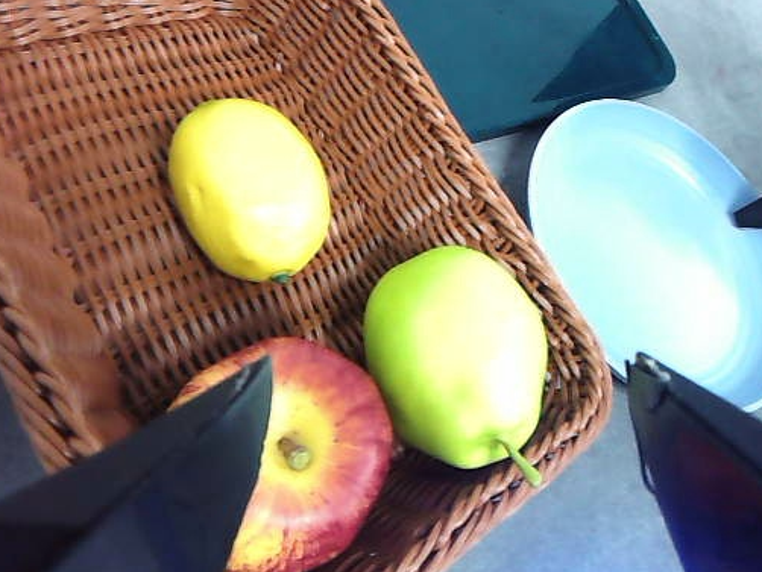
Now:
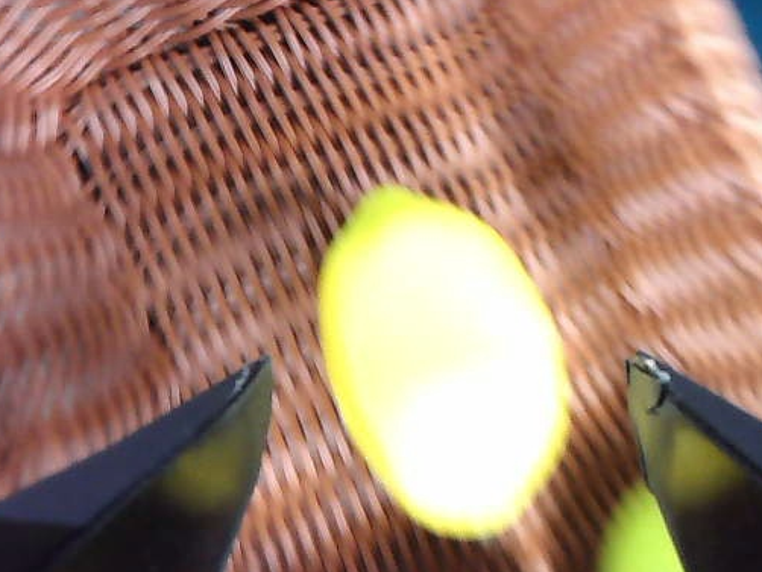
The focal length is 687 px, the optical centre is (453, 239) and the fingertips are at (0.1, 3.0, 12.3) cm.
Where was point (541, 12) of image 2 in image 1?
[297, 45]
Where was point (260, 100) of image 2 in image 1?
[116, 77]
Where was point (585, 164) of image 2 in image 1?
[335, 128]
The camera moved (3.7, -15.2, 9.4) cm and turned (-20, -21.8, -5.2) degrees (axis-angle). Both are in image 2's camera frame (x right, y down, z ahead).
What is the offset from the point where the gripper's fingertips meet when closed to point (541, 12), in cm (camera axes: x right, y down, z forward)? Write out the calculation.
In image 1: (297, 45)
Lens distortion: small
With the camera's turn undone = (297, 45) rotated by (20, 21.8, 5.2) degrees = (594, -258)
Shift in y = -258 - 12 = -270 px
Pixels from centre = -258 - 239 = -497 px
Depth = (focal length * move down - pixels from centre * move ahead) / shift = (687 * (-15.2) - (-497) * 9.4) / (-270) = (-10442.4 - (-4671.8)) / (-270) = -5770.6 / (-270) = 21.4 cm
Right of the camera = (x - centre x) * depth / focal length = (541 - 453) * 21.4 / 687 = 2.7 cm
Down from the camera = (y - centre y) * depth / focal length = (12 - 239) * 21.4 / 687 = -7.1 cm
From the fingertips = (right, down, depth) - fingertips = (2.7, -7.1, 21.4) - (0.1, 3.0, 12.3) = (2.6, -10.1, 9.1) cm
If I closed now, would that point be between the fingertips? no
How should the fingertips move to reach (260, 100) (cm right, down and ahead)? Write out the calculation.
In image 1: (116, 77)
Lens distortion: small
With the camera's turn undone = (116, 77) rotated by (20, 21.8, 5.2) degrees = (403, -200)
Shift in y = -200 - 100 = -300 px
Pixels from centre = -200 - 239 = -439 px
Depth = (focal length * move down - pixels from centre * move ahead) / shift = (687 * (-15.2) - (-439) * 9.4) / (-300) = (-10442.4 - (-4126.6)) / (-300) = -6315.8 / (-300) = 21.1 cm
Right of the camera = (x - centre x) * depth / focal length = (260 - 453) * 21.1 / 687 = -5.9 cm
Down from the camera = (y - centre y) * depth / focal length = (100 - 239) * 21.1 / 687 = -4.3 cm
From the fingertips = (right, down, depth) - fingertips = (-5.9, -4.3, 21.1) - (0.1, 3.0, 12.3) = (-6.0, -7.3, 8.8) cm
If I closed now, would that point be between the fingertips? no
